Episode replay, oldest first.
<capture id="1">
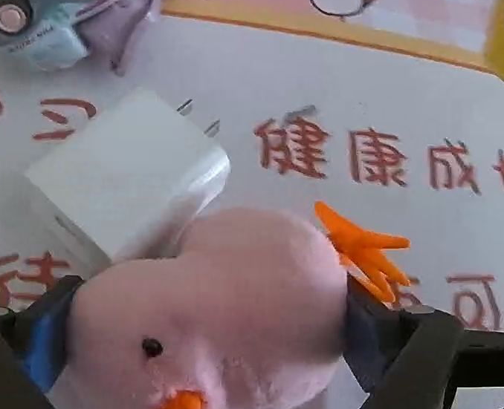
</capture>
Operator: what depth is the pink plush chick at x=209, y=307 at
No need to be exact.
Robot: As far as I can tell, the pink plush chick at x=209, y=307 is 12 cm from the camera.
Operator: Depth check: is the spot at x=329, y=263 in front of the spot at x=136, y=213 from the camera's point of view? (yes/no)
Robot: yes
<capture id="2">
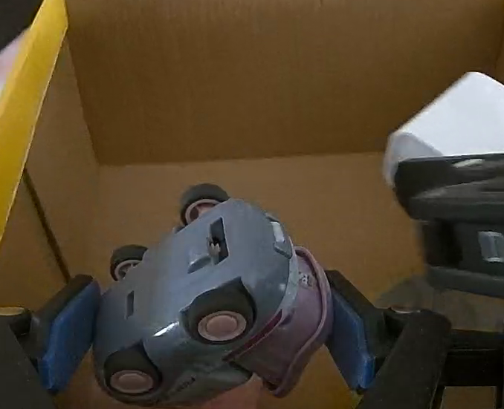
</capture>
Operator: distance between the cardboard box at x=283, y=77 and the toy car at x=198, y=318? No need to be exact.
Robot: The real-world distance between the cardboard box at x=283, y=77 and the toy car at x=198, y=318 is approximately 19 cm.
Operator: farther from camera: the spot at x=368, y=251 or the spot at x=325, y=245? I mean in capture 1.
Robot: From the camera's viewpoint, the farther of the spot at x=368, y=251 and the spot at x=325, y=245 is the spot at x=368, y=251.
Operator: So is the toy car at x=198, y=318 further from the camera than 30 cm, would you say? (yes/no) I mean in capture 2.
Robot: no
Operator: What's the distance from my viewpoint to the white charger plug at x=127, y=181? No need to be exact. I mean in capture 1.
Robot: As far as I can tell, the white charger plug at x=127, y=181 is 16 cm from the camera.
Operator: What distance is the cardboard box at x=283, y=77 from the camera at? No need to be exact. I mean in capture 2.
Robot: The cardboard box at x=283, y=77 has a depth from the camera of 28 cm.
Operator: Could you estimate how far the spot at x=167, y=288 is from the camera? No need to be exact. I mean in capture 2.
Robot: The camera sees the spot at x=167, y=288 at a depth of 12 cm.
